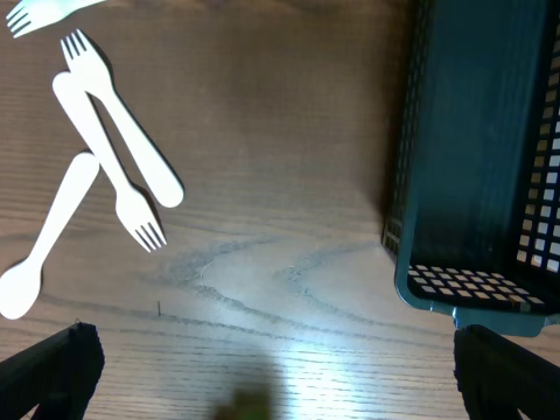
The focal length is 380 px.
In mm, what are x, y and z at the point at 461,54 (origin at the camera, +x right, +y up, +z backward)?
(144, 124, -301)

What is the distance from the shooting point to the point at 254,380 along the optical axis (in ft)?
1.079

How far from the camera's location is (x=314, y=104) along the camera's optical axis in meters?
0.306

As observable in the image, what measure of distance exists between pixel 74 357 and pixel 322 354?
27.4 centimetres

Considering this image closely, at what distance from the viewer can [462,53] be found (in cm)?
30.1

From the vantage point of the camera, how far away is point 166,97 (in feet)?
0.998

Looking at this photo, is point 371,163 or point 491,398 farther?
point 371,163

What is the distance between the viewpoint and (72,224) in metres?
0.313

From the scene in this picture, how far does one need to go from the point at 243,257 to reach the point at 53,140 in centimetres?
18.4

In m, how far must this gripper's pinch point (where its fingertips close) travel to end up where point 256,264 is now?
0.225

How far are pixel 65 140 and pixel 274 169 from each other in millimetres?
173

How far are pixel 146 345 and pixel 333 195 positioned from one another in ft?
0.676

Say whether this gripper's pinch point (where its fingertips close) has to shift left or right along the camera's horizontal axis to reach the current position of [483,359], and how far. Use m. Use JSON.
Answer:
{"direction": "right", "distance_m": 0.048}

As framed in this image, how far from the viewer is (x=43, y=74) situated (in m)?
0.301

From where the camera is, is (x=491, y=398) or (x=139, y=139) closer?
(x=491, y=398)

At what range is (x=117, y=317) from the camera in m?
0.322

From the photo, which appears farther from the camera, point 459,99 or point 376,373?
point 376,373

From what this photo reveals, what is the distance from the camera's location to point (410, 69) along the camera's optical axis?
0.290 m

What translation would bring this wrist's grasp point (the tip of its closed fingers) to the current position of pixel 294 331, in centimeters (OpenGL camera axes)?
(1.5, -7.1, -23.0)

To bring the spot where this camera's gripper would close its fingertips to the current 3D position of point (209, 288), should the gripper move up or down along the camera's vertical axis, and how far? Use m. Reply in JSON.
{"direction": "down", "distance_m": 0.033}

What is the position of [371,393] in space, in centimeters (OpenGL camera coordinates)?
(8.0, -16.1, -33.1)

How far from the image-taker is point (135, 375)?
32.7 centimetres

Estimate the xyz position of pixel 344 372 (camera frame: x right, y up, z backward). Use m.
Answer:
(0.056, -0.142, -0.329)

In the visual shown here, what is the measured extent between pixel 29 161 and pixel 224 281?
190 mm

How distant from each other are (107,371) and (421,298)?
270 mm
